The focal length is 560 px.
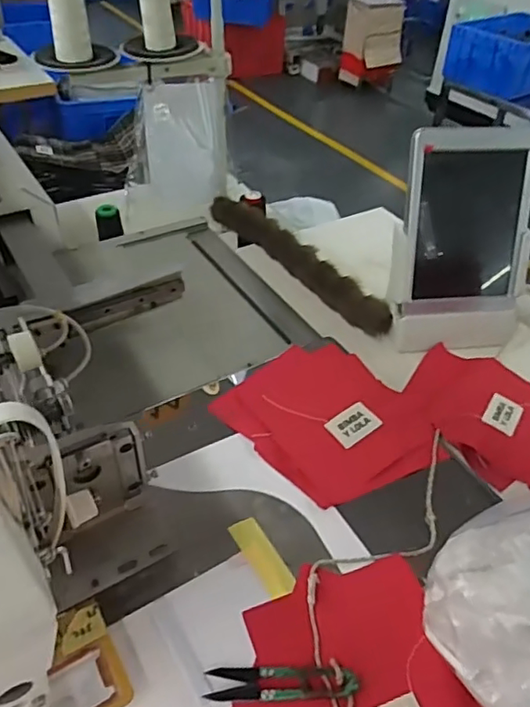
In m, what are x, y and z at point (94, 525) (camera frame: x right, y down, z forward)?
(-0.135, 0.137, 0.449)

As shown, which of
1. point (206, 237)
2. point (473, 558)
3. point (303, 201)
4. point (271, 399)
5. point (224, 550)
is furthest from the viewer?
point (303, 201)

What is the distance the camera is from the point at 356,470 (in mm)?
532

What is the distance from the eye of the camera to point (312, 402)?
1.923 ft

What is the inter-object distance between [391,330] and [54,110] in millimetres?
1612

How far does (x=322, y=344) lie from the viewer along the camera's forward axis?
2.180ft

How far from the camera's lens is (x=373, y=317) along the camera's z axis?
0.698m

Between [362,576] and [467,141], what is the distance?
0.456 m

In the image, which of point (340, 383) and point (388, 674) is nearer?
point (388, 674)

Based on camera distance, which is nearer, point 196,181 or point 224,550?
point 224,550

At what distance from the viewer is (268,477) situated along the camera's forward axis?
519 millimetres

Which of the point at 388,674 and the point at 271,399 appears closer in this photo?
the point at 388,674

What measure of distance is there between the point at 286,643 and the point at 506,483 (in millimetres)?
273

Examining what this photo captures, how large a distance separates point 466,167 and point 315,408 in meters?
0.312

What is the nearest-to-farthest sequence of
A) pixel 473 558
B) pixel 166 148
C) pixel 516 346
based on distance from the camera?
pixel 473 558 < pixel 516 346 < pixel 166 148

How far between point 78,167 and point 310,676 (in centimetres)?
148.1

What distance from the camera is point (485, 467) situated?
0.559 m

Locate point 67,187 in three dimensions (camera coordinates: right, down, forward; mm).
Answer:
(-531, -447, 1535)

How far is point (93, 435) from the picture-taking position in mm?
407

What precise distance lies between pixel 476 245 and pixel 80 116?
1429 millimetres

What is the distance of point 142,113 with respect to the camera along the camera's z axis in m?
0.946

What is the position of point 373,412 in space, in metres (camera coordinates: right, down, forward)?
(0.113, 0.061, 0.581)

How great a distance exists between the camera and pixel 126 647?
414 mm
